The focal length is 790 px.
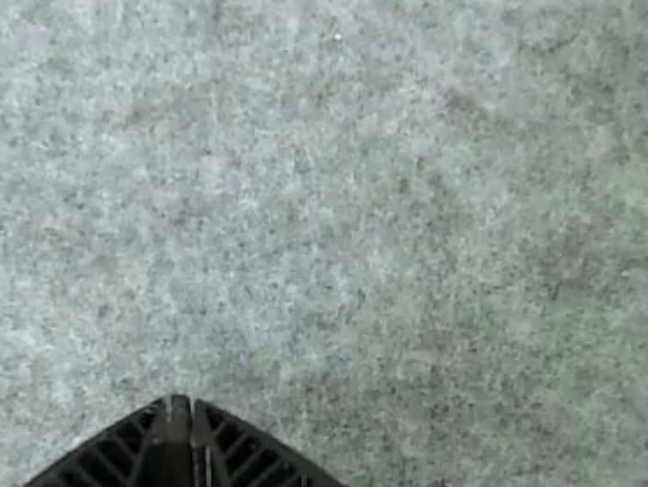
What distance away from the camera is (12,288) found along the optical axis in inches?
5.24

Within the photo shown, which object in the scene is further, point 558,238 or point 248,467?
point 558,238

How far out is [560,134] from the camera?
0.472 feet

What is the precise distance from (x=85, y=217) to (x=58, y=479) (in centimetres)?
5.2

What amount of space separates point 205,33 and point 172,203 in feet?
0.101

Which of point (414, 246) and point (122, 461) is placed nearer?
point (122, 461)

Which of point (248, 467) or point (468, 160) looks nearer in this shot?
point (248, 467)

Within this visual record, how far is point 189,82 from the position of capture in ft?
0.456

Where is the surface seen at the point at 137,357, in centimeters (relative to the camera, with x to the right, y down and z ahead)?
(-3.2, 2.0, 13.3)

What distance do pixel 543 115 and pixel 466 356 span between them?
4.4 centimetres

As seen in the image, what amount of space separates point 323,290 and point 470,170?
0.033 metres

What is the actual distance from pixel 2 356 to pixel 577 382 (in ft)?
0.321

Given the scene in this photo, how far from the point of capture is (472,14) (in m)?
0.146

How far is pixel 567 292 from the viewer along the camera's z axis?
5.49 inches

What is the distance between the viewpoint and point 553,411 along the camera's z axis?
0.136m

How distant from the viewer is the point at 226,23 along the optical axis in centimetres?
14.1

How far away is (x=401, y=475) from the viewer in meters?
0.133

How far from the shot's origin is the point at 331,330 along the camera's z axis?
5.34 inches

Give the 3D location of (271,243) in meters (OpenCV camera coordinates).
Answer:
(-0.009, 0.000, 0.137)

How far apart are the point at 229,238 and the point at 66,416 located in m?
0.042

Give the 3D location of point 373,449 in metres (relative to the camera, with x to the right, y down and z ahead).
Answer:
(0.008, 0.035, 0.133)
